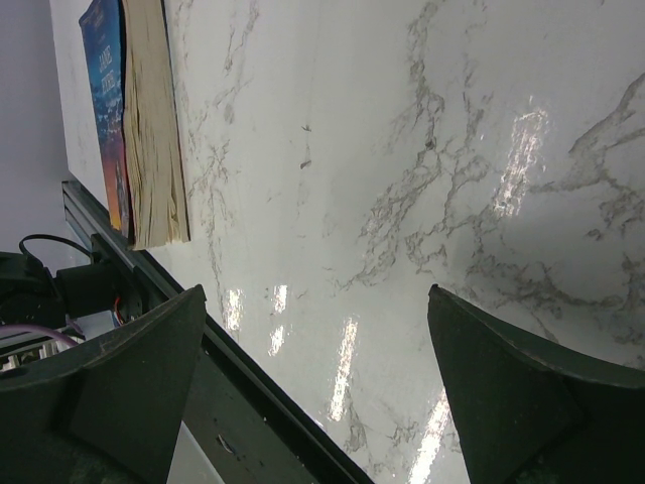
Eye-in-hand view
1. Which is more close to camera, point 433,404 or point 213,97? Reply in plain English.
Point 433,404 and point 213,97 differ in depth, and the closer of them is point 433,404.
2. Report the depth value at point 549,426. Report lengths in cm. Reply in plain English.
Measured from the camera, point 549,426 is 7.1 cm away.
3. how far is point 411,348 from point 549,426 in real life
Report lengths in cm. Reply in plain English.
Between point 549,426 and point 411,348, the distance is 11.0 cm.
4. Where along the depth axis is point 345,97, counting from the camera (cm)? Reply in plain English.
The distance from the camera to point 345,97 comes out to 18.4 cm.
